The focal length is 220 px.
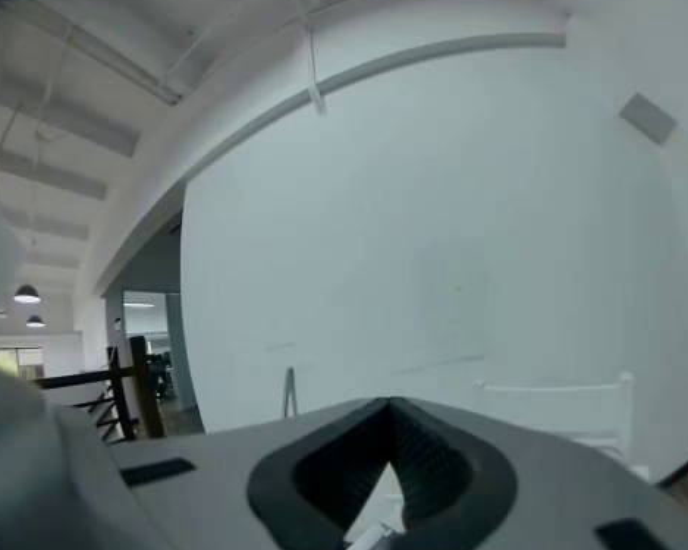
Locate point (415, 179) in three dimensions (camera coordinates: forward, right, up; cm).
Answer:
(65.9, 22.1, 31.1)

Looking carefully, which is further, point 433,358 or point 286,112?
point 286,112

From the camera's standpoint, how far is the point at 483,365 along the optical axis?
0.50 metres

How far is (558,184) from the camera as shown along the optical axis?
1.496 ft

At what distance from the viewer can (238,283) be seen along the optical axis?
0.94 meters

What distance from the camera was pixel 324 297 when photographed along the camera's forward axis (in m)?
0.74

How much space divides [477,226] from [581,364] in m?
0.51

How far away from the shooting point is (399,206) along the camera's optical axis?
67.0cm

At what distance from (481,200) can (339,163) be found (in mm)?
520

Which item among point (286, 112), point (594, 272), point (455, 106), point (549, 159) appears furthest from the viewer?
point (286, 112)

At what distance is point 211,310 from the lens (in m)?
1.01

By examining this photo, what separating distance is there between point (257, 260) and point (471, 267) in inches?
31.03

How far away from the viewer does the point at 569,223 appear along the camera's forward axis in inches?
16.99

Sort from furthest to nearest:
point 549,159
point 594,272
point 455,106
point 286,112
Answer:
1. point 286,112
2. point 455,106
3. point 549,159
4. point 594,272

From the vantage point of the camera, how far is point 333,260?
2.450 feet

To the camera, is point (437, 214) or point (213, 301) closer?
point (437, 214)

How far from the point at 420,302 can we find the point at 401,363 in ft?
0.62

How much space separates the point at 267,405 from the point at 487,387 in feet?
2.60

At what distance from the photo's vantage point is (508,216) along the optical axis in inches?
20.46

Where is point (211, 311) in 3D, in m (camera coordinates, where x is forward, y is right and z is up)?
(1.006, -0.628, -0.164)

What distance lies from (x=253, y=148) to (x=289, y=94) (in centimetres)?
31.7

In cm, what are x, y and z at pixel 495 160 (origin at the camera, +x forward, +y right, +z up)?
(55.3, 45.6, 37.3)
